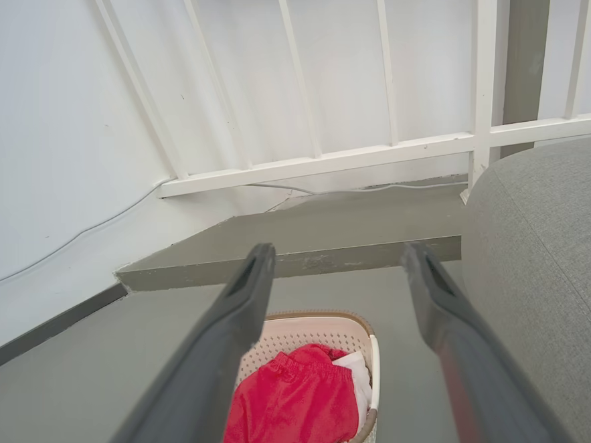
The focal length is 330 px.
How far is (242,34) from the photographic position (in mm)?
934

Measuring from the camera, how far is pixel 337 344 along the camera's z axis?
1.839 feet

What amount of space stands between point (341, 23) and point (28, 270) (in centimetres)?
102.3

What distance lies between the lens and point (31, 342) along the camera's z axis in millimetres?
908

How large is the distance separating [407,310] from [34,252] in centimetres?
90.7

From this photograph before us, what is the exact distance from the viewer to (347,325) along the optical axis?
0.53m

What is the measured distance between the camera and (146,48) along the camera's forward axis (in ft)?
2.76

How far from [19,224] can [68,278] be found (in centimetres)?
18.1

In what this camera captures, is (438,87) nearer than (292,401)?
No

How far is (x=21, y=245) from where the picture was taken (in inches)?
33.05

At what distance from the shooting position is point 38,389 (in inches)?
30.36

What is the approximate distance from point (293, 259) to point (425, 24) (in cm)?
71.1

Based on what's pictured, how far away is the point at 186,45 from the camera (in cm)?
88.6

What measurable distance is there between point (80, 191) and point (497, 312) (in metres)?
0.94

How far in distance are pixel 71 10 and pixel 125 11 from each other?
107 millimetres

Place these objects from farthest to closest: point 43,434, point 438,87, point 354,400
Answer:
point 438,87 → point 43,434 → point 354,400

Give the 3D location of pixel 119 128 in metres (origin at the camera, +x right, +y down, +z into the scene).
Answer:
(-0.441, -0.236, 0.873)

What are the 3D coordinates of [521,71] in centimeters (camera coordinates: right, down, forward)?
(61.1, -40.6, 82.1)

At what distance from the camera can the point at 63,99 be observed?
0.80 metres

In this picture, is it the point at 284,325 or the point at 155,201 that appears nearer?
the point at 284,325

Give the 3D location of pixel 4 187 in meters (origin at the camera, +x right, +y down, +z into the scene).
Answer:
(-0.656, -0.078, 0.787)

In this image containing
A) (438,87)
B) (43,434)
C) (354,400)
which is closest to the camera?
(354,400)

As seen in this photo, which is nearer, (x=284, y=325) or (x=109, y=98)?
(x=284, y=325)
